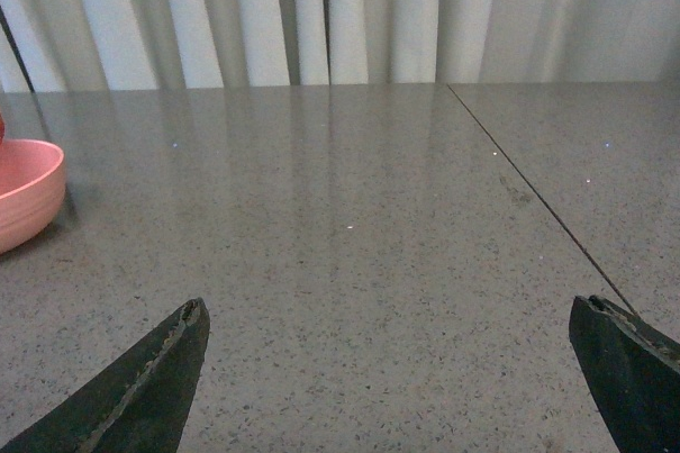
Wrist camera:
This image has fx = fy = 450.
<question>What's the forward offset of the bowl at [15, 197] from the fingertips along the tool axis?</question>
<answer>0.179 meters.</answer>
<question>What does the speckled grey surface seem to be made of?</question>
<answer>Polished stone, perhaps granite</answer>
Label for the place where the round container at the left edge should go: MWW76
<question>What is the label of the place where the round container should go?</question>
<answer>MWW76</answer>
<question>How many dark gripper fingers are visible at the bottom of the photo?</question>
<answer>There are two dark gripper fingers.</answer>
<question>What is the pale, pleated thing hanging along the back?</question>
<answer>A curtain or vertical blinds</answer>
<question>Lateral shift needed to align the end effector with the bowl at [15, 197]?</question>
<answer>Left 0.223 meters.</answer>
